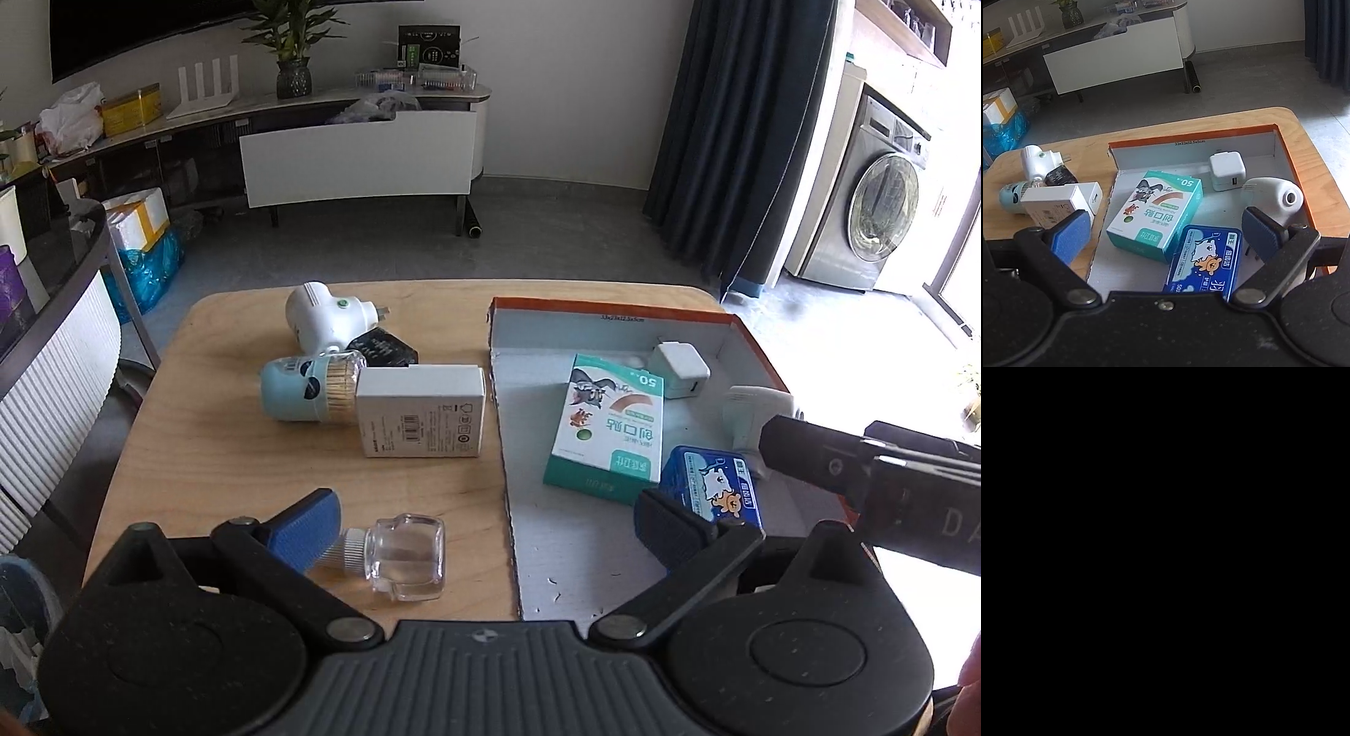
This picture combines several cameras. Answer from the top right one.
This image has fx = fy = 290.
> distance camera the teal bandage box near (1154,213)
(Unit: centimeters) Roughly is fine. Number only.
28
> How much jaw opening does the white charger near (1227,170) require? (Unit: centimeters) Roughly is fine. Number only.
4
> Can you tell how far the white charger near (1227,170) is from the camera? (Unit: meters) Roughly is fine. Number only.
0.31
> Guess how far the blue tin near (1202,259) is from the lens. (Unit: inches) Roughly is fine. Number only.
9
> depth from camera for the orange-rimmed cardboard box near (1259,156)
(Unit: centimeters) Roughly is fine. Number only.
36
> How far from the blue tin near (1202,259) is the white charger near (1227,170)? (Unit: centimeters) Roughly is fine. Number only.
12
